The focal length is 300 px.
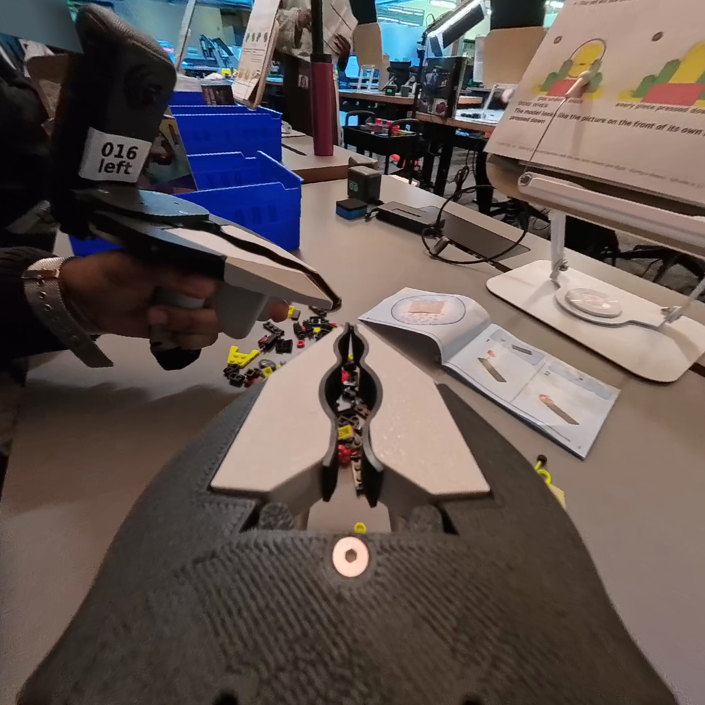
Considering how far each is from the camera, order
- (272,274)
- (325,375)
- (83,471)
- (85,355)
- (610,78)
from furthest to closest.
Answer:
(610,78)
(85,355)
(83,471)
(272,274)
(325,375)

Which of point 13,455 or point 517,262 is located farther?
point 517,262

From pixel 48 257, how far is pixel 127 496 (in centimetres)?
19.7

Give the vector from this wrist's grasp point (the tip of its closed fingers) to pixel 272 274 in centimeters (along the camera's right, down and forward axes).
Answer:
(-4.7, -3.1, 2.0)

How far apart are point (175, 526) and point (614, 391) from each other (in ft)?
1.190

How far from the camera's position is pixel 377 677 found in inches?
1.51

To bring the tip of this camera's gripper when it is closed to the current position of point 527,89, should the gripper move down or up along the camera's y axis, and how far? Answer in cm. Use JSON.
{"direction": "up", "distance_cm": 26.5}

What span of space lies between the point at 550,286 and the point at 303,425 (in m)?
0.464

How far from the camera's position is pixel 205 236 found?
7.19 inches

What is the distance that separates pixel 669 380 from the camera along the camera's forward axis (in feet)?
0.961

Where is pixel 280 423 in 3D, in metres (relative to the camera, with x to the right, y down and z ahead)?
(-0.019, 0.019, 0.080)

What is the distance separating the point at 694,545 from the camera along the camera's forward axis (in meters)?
0.193

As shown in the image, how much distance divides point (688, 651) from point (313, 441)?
246 millimetres

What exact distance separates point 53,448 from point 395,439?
0.949ft

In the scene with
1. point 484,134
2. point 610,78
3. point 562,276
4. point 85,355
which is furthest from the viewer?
point 484,134

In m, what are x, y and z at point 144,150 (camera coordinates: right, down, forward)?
(-0.135, -0.131, 0.191)

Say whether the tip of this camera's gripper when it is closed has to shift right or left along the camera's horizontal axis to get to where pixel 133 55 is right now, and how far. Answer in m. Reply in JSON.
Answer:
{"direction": "left", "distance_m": 0.110}

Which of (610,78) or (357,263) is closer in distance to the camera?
(610,78)

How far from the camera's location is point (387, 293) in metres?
0.400

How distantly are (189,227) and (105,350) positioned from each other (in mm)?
199

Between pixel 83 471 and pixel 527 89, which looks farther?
pixel 527 89

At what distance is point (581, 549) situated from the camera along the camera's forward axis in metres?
0.055

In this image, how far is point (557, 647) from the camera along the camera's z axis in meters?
0.041

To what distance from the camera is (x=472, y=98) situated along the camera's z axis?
77.70 inches

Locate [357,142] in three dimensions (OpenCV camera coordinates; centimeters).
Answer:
(2.6, -111.5, 157.1)

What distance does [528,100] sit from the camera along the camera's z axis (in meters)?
0.313

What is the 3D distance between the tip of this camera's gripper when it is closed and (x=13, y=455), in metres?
0.280
